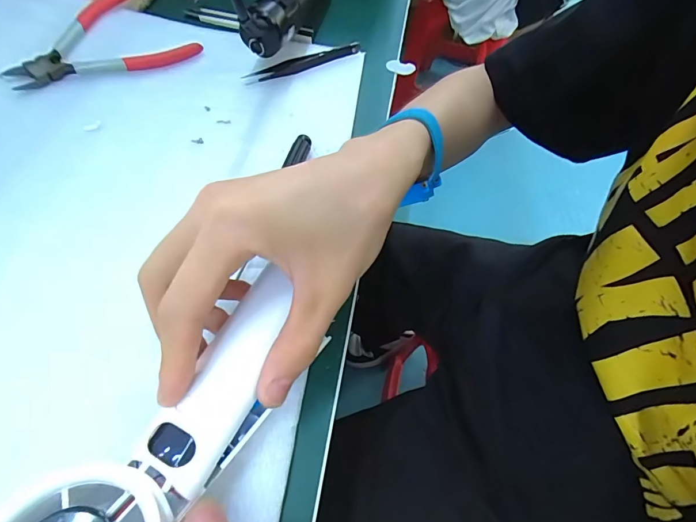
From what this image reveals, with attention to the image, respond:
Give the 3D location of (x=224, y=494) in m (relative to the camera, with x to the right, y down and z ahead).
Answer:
(-0.058, 0.110, 0.179)

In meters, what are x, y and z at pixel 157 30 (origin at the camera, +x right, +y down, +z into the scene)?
(-0.191, -0.231, 0.379)

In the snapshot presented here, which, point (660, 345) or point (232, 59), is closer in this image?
point (660, 345)

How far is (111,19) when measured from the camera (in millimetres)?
361

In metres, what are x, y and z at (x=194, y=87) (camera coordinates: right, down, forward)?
(-0.133, -0.150, 0.326)

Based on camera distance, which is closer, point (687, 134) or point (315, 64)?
point (687, 134)

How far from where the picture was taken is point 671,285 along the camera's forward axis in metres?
0.243

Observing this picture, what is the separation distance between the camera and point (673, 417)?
9.24 inches

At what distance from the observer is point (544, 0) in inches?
39.59

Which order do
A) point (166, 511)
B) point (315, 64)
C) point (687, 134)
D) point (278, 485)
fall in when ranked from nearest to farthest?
point (166, 511)
point (278, 485)
point (687, 134)
point (315, 64)

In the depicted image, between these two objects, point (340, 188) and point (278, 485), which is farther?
point (278, 485)

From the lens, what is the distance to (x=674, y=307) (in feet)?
0.792

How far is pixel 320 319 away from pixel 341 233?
0.039 metres

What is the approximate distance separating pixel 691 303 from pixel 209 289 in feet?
0.903

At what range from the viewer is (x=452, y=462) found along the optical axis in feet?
1.144

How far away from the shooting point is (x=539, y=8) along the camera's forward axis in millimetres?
1018

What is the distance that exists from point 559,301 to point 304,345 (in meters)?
0.323

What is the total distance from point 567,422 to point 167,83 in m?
0.451

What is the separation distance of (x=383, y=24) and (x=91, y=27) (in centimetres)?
28.8

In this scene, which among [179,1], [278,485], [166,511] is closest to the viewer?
[166,511]

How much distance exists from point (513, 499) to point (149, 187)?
0.415 metres

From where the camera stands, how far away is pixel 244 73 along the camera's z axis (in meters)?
0.335

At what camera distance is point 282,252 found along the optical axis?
0.505 feet
